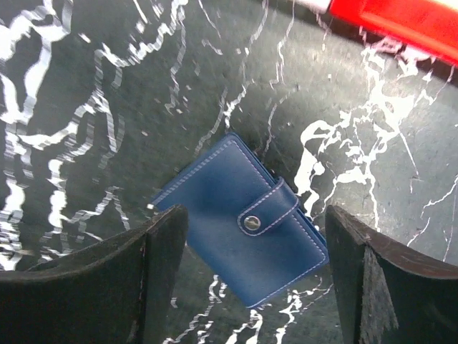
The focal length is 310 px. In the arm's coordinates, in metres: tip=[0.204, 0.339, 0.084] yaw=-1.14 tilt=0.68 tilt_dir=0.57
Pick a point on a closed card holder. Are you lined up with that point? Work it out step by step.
Closed card holder: pixel (245, 218)
Where the gripper would land if it went straight down: (264, 189)
Offset right in the image ≈ -0.012 m
Offset up in the image ≈ -0.019 m
Image right, in the arm's axes = (cos(yaw), sin(yaw)) = (cos(-1.14), sin(-1.14)) = (0.418, -0.909)
Image up, in the arm's axes = (-sin(yaw), cos(yaw)) = (0.909, 0.418)
Move = offset right * image right + offset up * image up = -0.012 * (0.418, -0.909) + (-0.019) * (0.909, 0.418) = (-0.022, 0.003) m
New position = tip + move = (0.204, 0.339) + (-0.022, 0.003) = (0.182, 0.342) m
Distance to move = sqrt((-0.022)^2 + 0.003^2) = 0.022 m
Lined up (within 0.02 m)? 0.022 >= 0.02, so no
